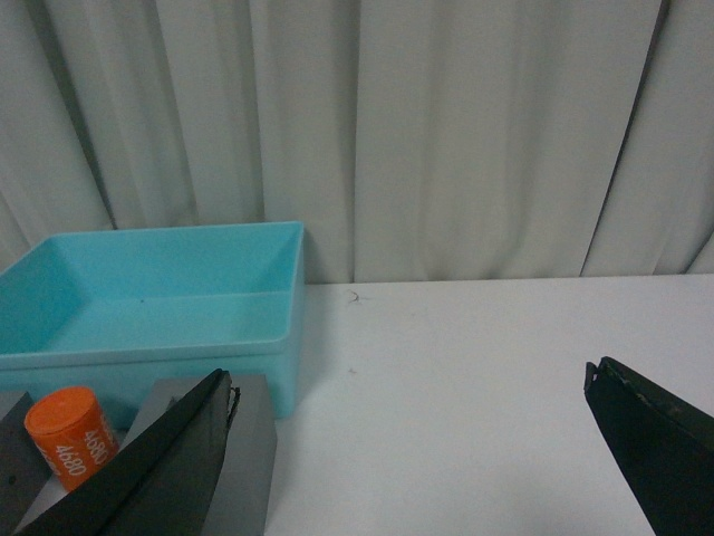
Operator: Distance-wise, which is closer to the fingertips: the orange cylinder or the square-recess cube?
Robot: The square-recess cube
